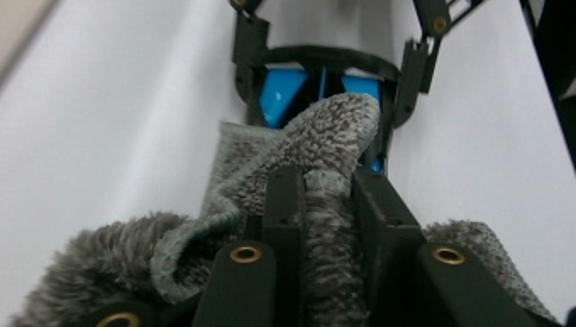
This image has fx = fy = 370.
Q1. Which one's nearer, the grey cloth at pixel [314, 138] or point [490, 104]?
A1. The grey cloth at pixel [314, 138] is closer.

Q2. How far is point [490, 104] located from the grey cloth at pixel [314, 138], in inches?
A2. It comes to 5.0 in.

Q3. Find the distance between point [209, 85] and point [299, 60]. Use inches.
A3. It comes to 2.4 in.

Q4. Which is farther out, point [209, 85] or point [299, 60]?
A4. Point [209, 85] is more distant.

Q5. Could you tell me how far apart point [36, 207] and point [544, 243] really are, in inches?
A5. Just about 9.2 in.

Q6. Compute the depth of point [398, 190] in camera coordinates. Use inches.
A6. That's 6.9 in.

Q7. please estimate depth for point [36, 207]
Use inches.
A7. Looks like 6.9 in.

